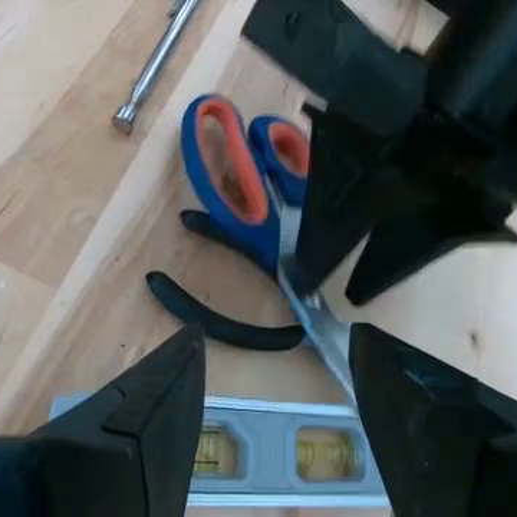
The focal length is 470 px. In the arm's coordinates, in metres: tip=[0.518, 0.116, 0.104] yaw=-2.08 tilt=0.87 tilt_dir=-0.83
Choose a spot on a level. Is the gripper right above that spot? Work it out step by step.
Level: at (262, 453)
Going straight down, the gripper lands at: (177, 402)
Offset right in the image ~ 0.034 m
Offset up in the image ~ -0.020 m
Image right, in the arm's axes = (cos(yaw), sin(yaw)) = (cos(-2.08), sin(-2.08)) = (-0.487, -0.873)
Image up, in the arm's axes = (-sin(yaw), cos(yaw)) = (0.873, -0.487)
Move = offset right * image right + offset up * image up = 0.034 * (-0.487, -0.873) + (-0.020) * (0.873, -0.487) = (-0.034, -0.020) m
Goal = tip + move = (0.518, 0.116) + (-0.034, -0.020) = (0.484, 0.096) m
Distance to move = sqrt((-0.034)**2 + (-0.020)**2) = 0.039 m
Lined up (within 0.02 m)? 0.039 >= 0.02, so no
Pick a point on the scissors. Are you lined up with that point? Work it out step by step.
Scissors: at (230, 161)
Going straight down, the gripper lands at: (177, 402)
Offset right in the image ~ 0.018 m
Offset up in the image ~ 0.119 m
Image right, in the arm's axes = (cos(yaw), sin(yaw)) = (cos(-2.08), sin(-2.08)) = (-0.487, -0.873)
Image up, in the arm's axes = (-sin(yaw), cos(yaw)) = (0.873, -0.487)
Move = offset right * image right + offset up * image up = 0.018 * (-0.487, -0.873) + 0.119 * (0.873, -0.487) = (0.095, -0.074) m
Goal = tip + move = (0.518, 0.116) + (0.095, -0.074) = (0.613, 0.042) m
Distance to move = sqrt(0.095**2 + (-0.074)**2) = 0.120 m
Lined up (within 0.02 m)? 0.120 >= 0.02, so no
